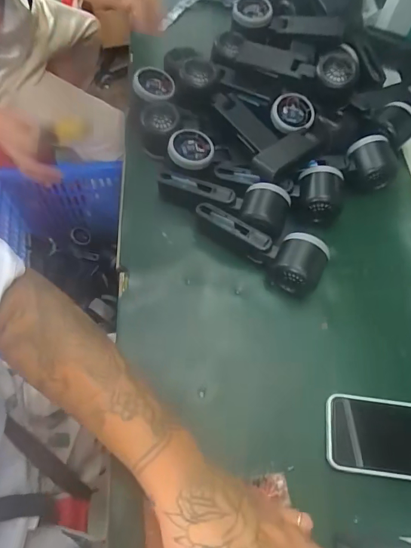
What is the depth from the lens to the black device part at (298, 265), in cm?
46.8
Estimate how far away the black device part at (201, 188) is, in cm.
49.2
